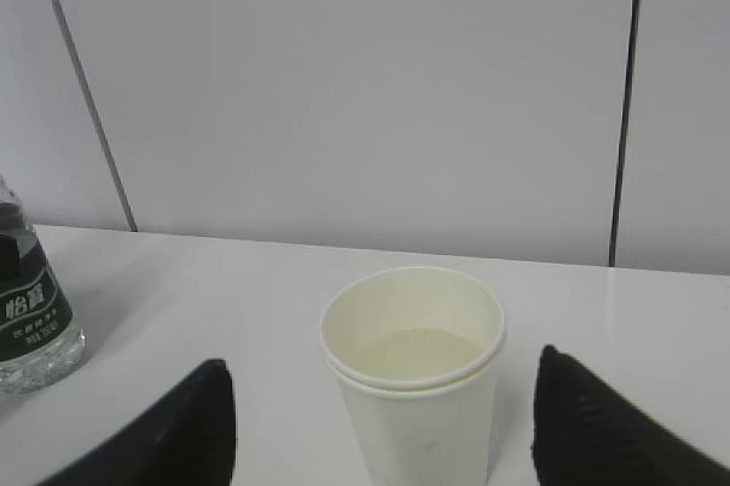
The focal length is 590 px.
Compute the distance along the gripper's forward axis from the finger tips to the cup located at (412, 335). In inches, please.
About 5.4in, forward only.
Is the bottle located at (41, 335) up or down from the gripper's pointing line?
Move down.
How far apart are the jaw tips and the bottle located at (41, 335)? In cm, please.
Around 30.6cm, I'd say.
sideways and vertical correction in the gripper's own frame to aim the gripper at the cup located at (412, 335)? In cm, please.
Move 1.6cm to the right and 6.9cm down.
